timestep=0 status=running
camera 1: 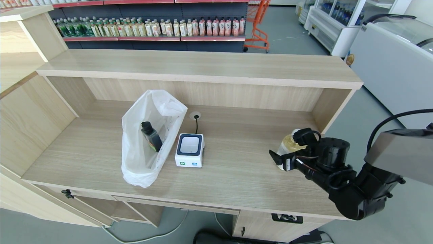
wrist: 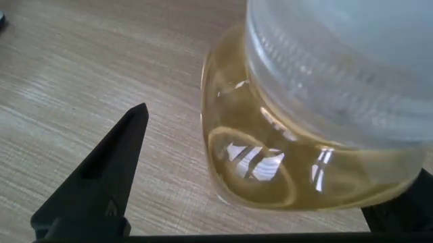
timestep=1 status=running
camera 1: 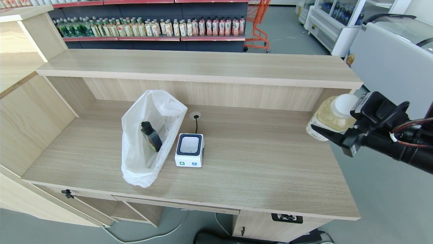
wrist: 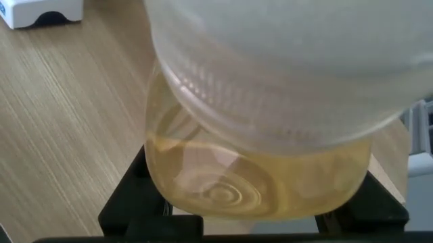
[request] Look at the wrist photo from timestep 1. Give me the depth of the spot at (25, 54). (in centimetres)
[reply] About 35.6cm.
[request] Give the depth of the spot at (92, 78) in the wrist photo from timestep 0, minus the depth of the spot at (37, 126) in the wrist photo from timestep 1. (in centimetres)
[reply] -7.9cm.
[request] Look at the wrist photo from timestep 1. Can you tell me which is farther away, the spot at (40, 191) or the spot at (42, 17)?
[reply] The spot at (42, 17).
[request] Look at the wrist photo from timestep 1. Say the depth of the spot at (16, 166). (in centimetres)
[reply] About 29.0cm.
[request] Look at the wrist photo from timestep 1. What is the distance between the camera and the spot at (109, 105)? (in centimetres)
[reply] About 40.3cm.
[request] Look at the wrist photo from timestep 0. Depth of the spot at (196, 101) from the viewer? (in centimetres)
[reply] About 23.0cm.
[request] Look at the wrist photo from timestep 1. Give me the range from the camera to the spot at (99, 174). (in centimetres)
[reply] About 34.3cm.
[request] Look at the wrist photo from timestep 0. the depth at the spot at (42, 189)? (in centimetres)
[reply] About 19.4cm.
